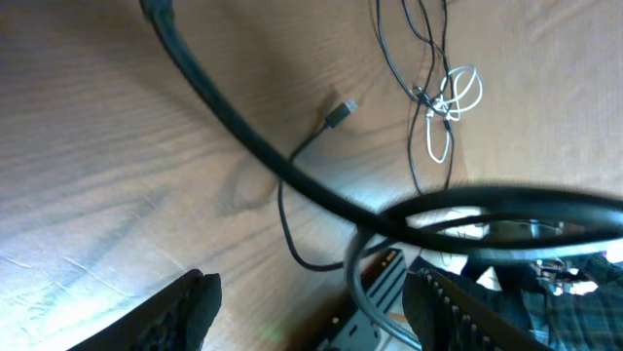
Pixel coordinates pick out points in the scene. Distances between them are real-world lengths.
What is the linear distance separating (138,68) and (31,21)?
0.184 feet

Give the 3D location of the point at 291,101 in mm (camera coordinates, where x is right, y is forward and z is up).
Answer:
(-23, 319, 74)

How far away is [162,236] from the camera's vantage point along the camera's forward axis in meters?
0.226

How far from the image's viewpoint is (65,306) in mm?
185

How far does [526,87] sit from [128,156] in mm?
646

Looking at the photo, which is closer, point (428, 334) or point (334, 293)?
point (428, 334)

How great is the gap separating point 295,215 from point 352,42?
0.752ft

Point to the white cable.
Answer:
[442,101]

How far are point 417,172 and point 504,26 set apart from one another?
0.312 m

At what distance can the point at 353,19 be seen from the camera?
0.396 meters

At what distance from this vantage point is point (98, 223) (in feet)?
0.648

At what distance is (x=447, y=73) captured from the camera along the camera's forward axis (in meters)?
0.622

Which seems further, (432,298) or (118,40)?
(118,40)

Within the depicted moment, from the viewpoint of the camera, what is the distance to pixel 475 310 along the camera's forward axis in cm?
6.8

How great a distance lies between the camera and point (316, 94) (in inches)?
13.62

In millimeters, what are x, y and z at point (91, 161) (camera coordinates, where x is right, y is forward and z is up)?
(-138, 195, 9)

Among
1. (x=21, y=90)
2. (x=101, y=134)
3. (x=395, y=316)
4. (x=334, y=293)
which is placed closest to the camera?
(x=21, y=90)

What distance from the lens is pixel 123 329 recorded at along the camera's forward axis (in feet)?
0.198
